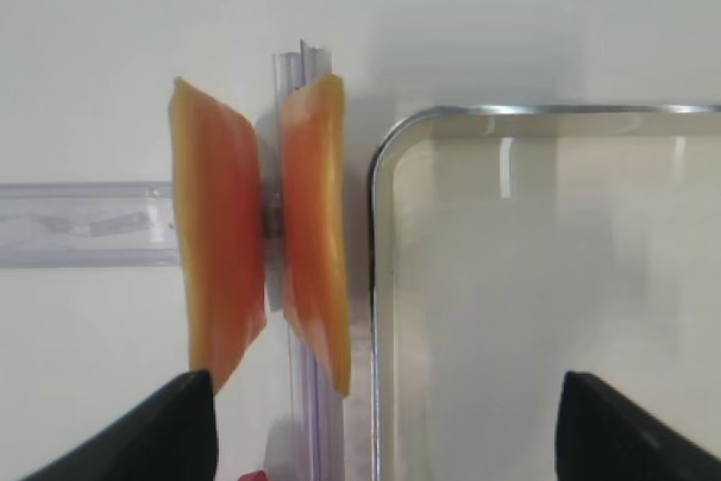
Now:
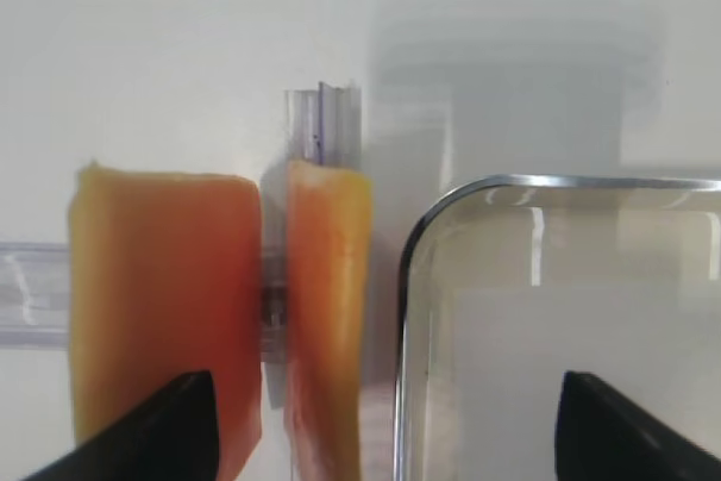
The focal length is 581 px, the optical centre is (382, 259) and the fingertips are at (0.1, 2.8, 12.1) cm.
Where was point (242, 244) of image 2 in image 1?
[248, 170]
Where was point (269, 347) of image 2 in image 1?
[270, 255]
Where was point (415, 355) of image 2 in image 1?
[384, 253]
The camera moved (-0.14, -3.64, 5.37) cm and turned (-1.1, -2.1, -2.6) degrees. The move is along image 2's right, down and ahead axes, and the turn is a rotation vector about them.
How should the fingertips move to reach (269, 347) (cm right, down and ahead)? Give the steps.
Same point in image 1: (270, 255)
Lens distortion: small
Corrected for the turn = (270, 255) rotated by (1.1, 2.1, 2.6) degrees = (292, 239)
Parallax in y = 239 - 347 = -108 px
Pixels from centre = 239 - 259 = -20 px
Depth = (focal length * move down - pixels from centre * move ahead) / parallax = (581 * (-3.64) - (-20) * 5.37) / (-108) = (-2114.84 - (-107.4)) / (-108) = -2007.44 / (-108) = 18.6 cm
Right of the camera = (x - centre x) * depth / focal length = (269 - 382) * 18.6 / 581 = -3.6 cm
Down from the camera = (y - centre y) * depth / focal length = (347 - 259) * 18.6 / 581 = 2.8 cm
From the fingertips = (right, down, depth) - fingertips = (-3.6, 2.8, 18.6) - (0.1, 2.8, 12.1) = (-3.7, 0.0, 6.5) cm
Between the fingers? no
